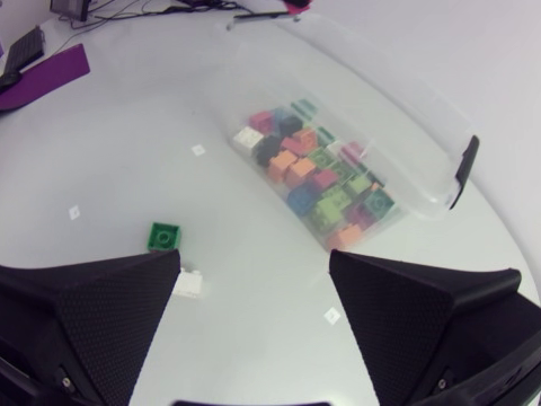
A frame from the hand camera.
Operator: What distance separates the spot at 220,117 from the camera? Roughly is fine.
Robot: 40 centimetres
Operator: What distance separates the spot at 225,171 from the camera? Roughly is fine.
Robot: 34 centimetres
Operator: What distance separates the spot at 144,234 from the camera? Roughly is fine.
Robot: 28 centimetres
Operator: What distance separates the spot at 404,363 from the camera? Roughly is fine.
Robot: 5 centimetres
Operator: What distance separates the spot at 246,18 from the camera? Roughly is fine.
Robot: 24 centimetres
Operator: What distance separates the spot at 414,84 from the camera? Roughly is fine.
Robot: 25 centimetres
